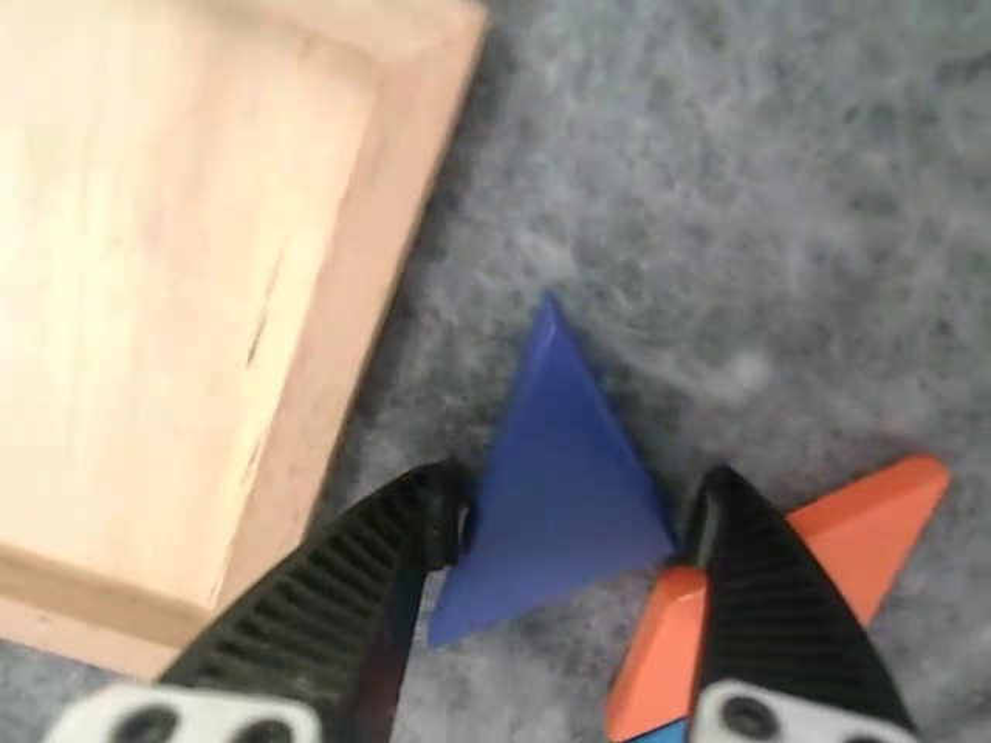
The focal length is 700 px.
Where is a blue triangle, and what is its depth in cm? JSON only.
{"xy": [569, 514], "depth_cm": 11.6}
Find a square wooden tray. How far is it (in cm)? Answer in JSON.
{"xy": [219, 163], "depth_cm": 9.6}
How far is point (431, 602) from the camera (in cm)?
12.9
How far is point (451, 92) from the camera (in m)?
0.085
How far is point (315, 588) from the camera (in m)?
0.093
